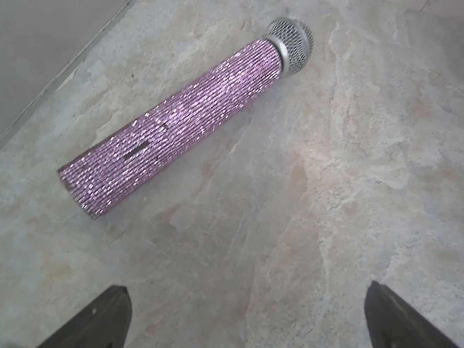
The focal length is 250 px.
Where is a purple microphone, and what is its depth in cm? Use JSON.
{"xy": [126, 159], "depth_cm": 15.8}
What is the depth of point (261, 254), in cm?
17.2
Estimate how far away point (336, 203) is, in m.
0.20
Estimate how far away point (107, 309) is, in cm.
7.9
